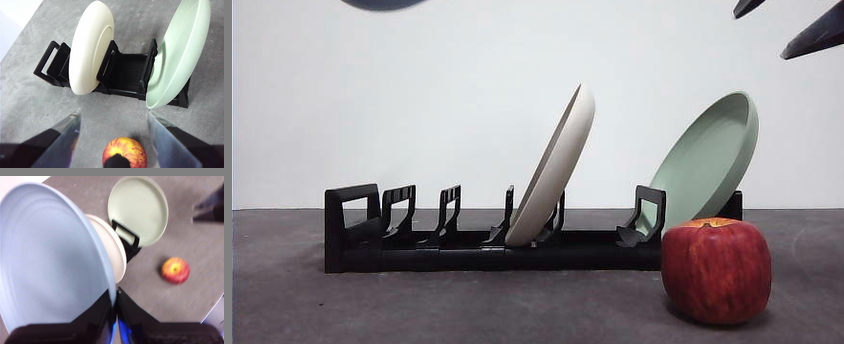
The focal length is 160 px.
Move the end effector until it points at the apple at (124, 150) — how far in each direction, sideways and vertical? Report lengths in m.
Right by 0.016m, down by 0.120m

How far is the apple at (124, 150) beyond where the jaws currently end, along the gripper axis? Report lengths in m.
0.082m

